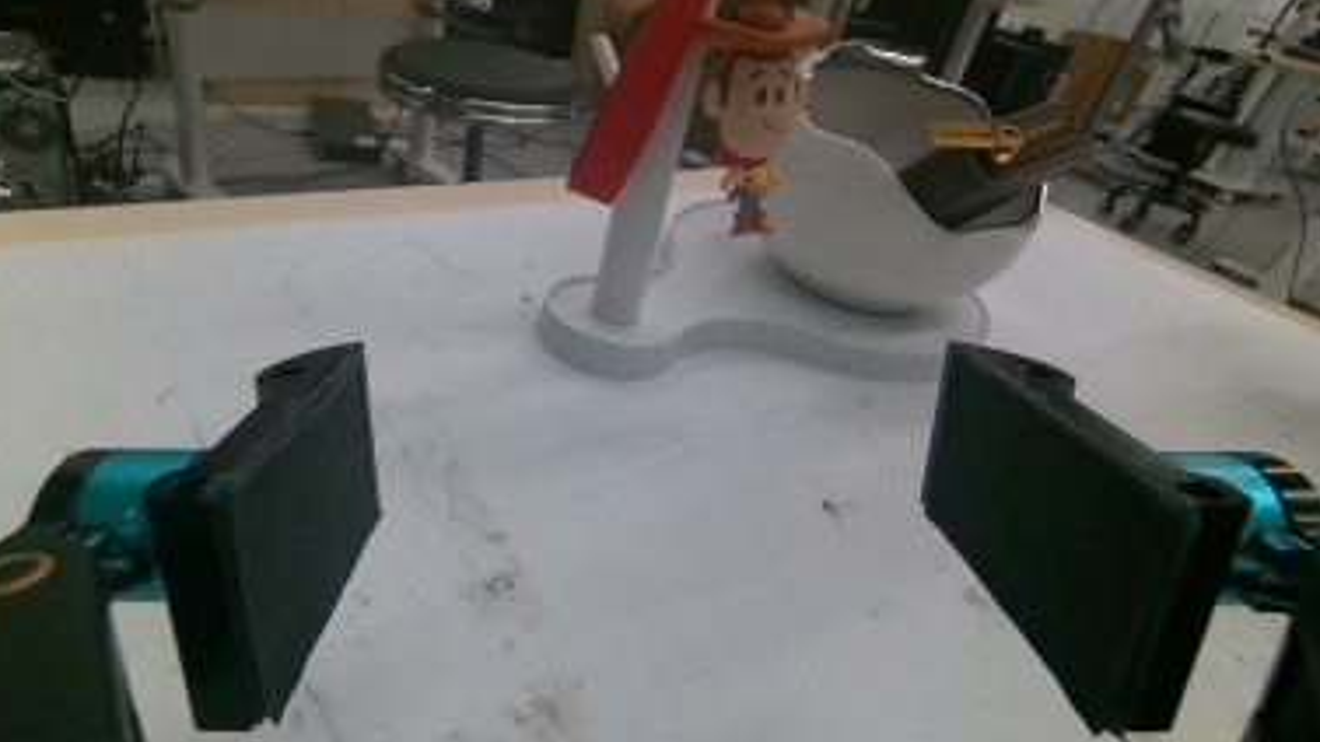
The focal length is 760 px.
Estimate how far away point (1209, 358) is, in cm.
44.4
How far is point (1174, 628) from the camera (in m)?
0.07
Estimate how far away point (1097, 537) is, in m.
0.07
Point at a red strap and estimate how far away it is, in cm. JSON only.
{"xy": [631, 103], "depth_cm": 25.1}
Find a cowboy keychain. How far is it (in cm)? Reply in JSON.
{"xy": [758, 89], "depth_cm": 24.1}
